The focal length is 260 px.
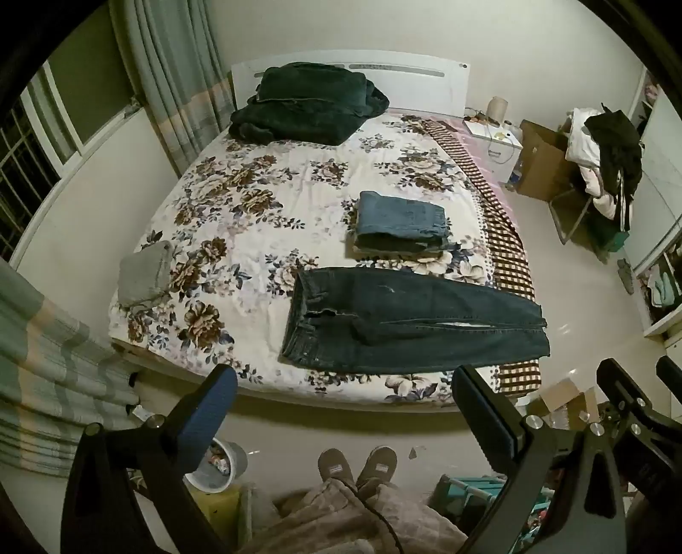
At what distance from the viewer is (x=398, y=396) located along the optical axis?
703 mm

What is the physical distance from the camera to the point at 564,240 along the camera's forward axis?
4.994 ft

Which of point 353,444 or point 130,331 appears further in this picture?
point 353,444

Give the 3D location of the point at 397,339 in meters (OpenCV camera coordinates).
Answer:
(0.164, 0.152, 0.749)

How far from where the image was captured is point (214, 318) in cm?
80.5

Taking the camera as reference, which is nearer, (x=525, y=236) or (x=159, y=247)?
(x=159, y=247)

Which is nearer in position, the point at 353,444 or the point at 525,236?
the point at 353,444

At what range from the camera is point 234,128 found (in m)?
1.343

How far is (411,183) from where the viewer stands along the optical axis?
1.095 metres

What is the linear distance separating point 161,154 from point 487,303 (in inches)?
77.11

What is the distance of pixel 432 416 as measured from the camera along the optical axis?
1.045m

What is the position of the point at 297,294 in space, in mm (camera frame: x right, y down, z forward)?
(-146, 21, 832)

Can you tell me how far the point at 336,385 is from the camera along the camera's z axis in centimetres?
72.0

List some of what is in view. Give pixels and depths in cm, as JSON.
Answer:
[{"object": "dark green blanket", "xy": [307, 102], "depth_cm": 124.2}, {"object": "grey folded cloth", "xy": [143, 273], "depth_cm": 81.6}, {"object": "floral bed", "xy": [239, 222], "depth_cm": 100.0}]

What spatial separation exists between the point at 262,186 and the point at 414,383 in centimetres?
103.3

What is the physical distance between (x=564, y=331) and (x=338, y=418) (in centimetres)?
146.8

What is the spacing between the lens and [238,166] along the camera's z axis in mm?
1205

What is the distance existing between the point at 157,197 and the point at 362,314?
5.049 ft
